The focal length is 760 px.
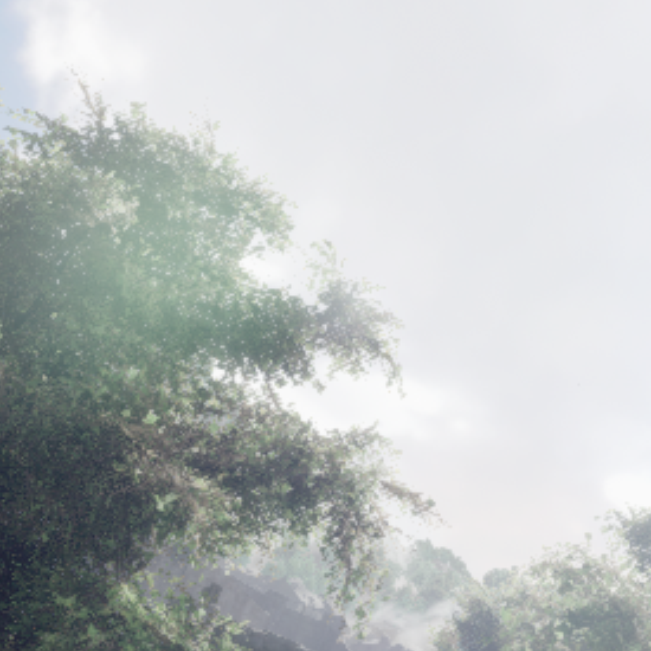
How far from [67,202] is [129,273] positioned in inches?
28.5

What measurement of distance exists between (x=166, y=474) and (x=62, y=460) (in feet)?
2.29

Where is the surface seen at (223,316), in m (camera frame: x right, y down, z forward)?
(-0.98, -0.10, 8.50)

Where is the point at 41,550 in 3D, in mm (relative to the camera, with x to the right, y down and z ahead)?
(-2466, 2055, 7684)

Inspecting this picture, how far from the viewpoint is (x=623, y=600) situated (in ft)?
12.4

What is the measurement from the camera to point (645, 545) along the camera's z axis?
29.0 ft

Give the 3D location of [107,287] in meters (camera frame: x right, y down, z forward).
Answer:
(-1.90, -0.35, 7.58)

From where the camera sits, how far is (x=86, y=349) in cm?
770

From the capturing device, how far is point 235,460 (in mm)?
8129

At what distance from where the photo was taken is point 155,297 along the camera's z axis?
7587 mm

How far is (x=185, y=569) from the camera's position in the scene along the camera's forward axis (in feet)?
149

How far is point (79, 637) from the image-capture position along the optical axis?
16.1 feet

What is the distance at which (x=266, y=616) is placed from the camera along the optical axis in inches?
1853

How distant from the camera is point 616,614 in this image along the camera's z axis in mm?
3861
